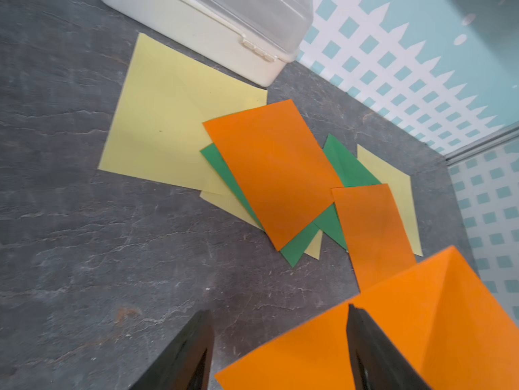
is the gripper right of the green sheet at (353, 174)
no
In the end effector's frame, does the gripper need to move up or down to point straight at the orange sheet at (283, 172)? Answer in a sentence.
To aim directly at the orange sheet at (283, 172), the end effector must shift, in its own frame, down.
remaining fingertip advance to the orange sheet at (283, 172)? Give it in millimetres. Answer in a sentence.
In the gripper's forward direction, the gap from the tips to the orange sheet at (283, 172) measures 269 mm.
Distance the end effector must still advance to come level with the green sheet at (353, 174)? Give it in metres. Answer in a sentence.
Along the gripper's pointing direction, the green sheet at (353, 174) lies ahead of the fingertips by 0.358 m.
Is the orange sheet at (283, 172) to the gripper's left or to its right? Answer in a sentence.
In the photo, the orange sheet at (283, 172) is found to the right of the gripper.
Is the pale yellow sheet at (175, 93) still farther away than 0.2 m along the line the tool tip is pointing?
yes
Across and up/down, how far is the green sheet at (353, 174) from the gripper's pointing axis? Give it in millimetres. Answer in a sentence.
In the end effector's frame, pointing the fingers straight at the green sheet at (353, 174) calls for a shift of 153 mm to the right and 77 mm down.
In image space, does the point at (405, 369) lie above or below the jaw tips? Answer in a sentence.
In the picture, the point at (405, 369) is below the jaw tips.
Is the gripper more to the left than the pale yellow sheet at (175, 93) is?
no
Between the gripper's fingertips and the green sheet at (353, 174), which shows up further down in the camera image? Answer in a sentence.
The gripper's fingertips are further down in the camera image.
